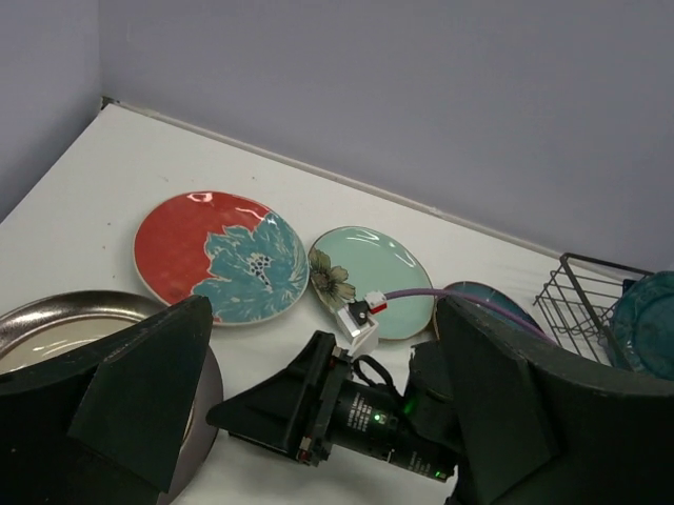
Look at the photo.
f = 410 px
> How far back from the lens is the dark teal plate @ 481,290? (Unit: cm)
About 65.1 cm.
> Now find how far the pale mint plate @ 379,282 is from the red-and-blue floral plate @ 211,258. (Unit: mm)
About 238 mm.
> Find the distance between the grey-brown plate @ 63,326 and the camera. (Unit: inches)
About 15.5 in.
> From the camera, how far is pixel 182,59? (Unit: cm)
About 62.3 cm.
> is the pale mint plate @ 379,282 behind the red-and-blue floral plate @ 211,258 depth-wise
Yep.
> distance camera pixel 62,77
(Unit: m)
About 0.535 m.
